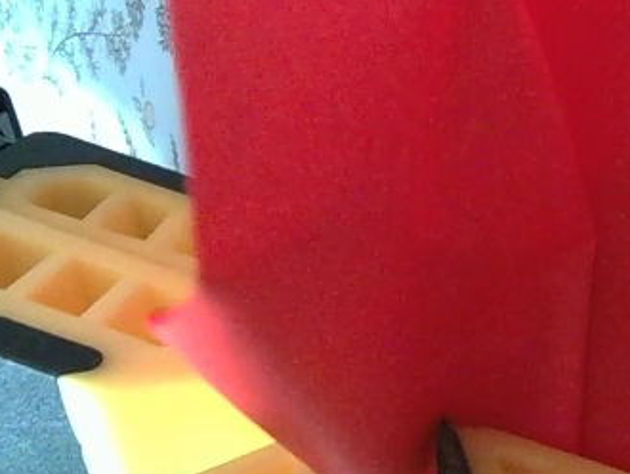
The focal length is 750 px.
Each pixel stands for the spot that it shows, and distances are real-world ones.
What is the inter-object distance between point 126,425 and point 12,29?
0.975 feet

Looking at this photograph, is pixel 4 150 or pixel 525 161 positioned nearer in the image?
pixel 525 161

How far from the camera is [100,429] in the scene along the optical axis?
9.1 centimetres

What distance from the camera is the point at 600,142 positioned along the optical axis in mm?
74

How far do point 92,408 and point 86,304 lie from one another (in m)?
0.02

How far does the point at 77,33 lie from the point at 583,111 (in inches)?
8.28

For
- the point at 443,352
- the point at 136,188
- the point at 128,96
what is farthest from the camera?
the point at 128,96

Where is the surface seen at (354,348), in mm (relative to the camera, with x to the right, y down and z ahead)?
(4, 12, 80)

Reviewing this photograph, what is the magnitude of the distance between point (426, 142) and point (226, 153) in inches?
0.92

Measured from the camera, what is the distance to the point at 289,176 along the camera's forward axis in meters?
0.07

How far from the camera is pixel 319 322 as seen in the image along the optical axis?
77 mm

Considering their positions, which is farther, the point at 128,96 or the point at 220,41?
the point at 128,96

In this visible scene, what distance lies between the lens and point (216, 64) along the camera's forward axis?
0.213 feet

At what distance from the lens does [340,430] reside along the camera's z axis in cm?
8.3

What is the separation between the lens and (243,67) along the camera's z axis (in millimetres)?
66

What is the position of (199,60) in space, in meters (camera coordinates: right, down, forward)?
(-0.010, -0.015, 0.064)

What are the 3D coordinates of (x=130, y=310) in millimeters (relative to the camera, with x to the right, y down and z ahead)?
(-24, 10, 103)

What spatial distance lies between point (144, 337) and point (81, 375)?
0.040ft

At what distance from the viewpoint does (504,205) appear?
0.262ft

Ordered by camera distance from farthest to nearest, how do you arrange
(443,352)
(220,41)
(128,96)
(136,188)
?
(128,96), (136,188), (443,352), (220,41)

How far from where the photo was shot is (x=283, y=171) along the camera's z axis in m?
0.07

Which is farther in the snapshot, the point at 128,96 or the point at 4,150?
the point at 128,96
